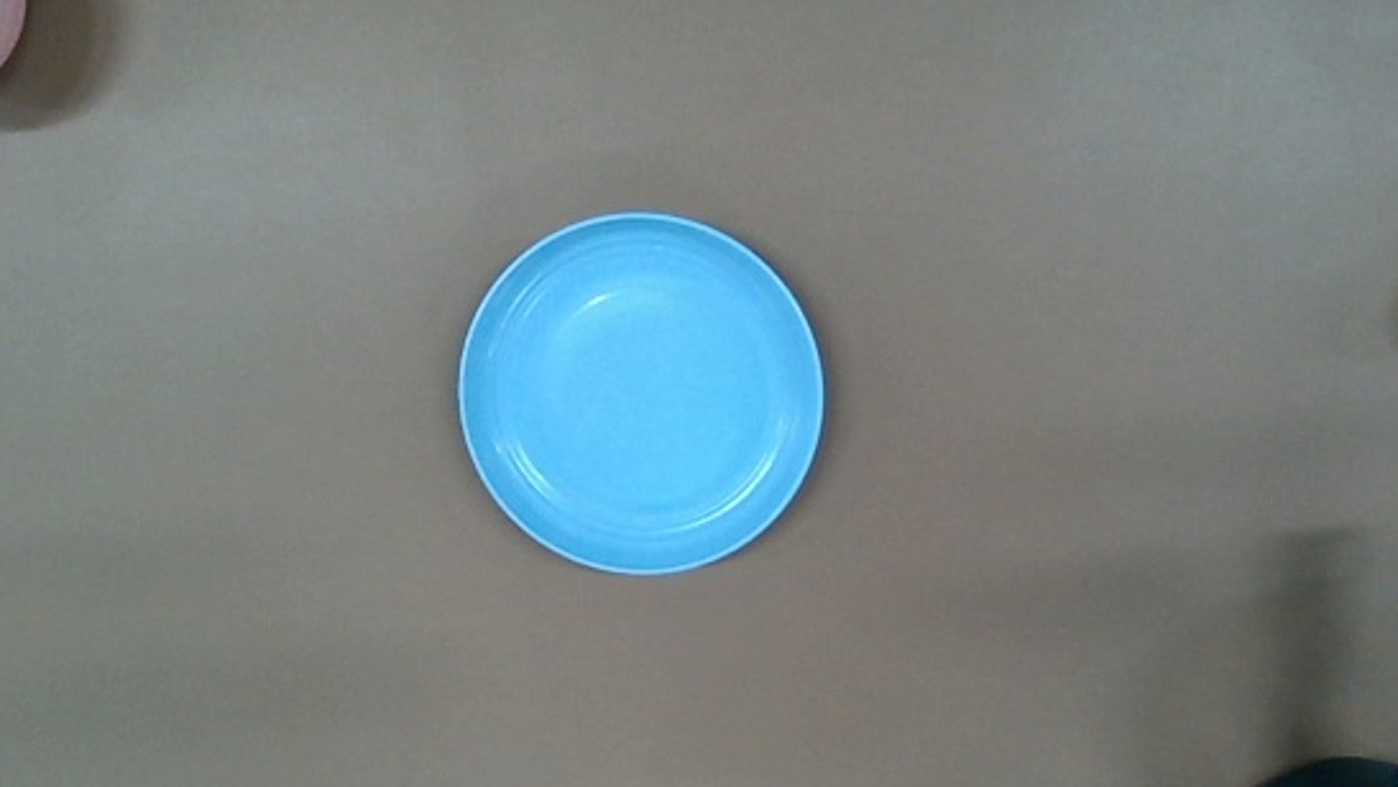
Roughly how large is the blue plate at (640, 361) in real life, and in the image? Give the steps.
True size: about 20.2 cm
Edge pixels: (641, 213), (641, 573)
Size in pixels = 573 - 213 = 360 px
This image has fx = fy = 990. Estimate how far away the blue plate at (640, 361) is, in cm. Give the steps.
Distance from the camera = focal length * true size / size in pixels = 990 * 20.2 / 360 = 55.5 cm
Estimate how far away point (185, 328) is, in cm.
56.1
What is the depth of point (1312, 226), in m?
0.532
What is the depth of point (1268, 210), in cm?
53.1
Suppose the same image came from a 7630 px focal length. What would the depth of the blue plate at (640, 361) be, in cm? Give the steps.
Distance from the camera = focal length * true size / size in pixels = 7630 * 20.2 / 360 = 428.1 cm
